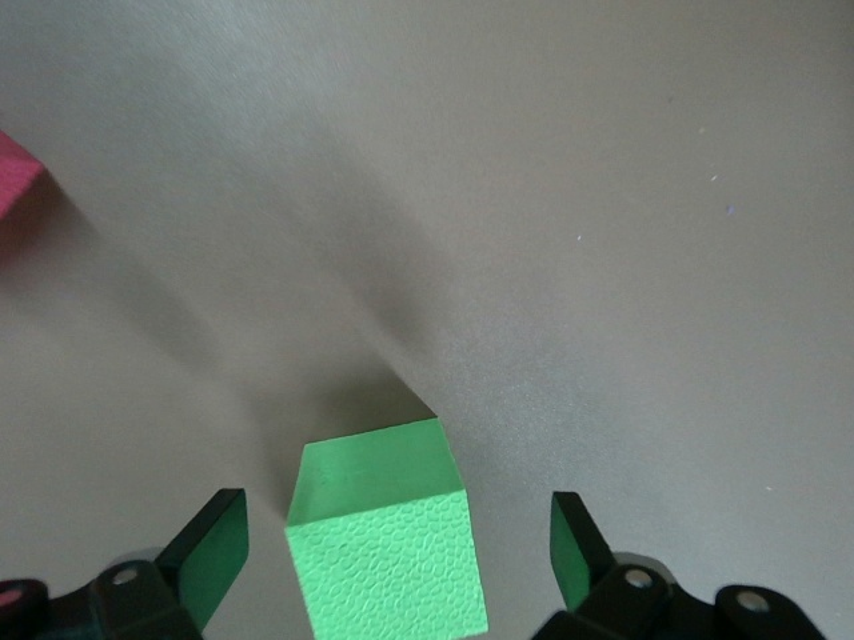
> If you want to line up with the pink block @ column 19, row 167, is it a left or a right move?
Left.
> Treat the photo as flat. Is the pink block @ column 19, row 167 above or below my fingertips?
Above.
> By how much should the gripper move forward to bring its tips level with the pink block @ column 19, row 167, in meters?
0.026 m.
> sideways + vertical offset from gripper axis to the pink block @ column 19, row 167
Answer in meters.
Left by 0.134 m; up by 0.116 m.
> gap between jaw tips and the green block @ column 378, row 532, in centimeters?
1.0 cm.
